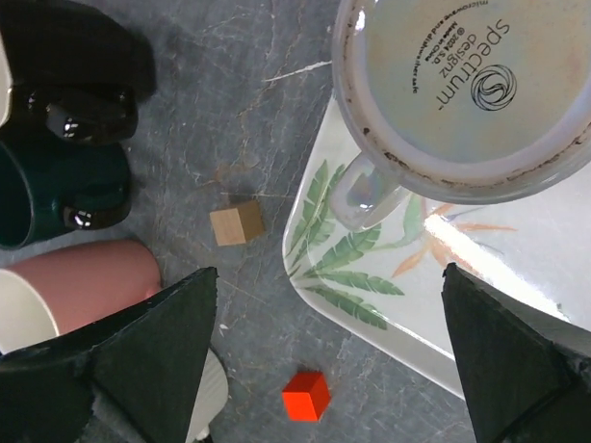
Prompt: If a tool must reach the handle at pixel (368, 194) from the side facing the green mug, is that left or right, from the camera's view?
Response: Left

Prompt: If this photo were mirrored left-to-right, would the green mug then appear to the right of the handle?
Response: Yes

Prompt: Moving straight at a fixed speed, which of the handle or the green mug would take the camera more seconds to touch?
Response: The green mug

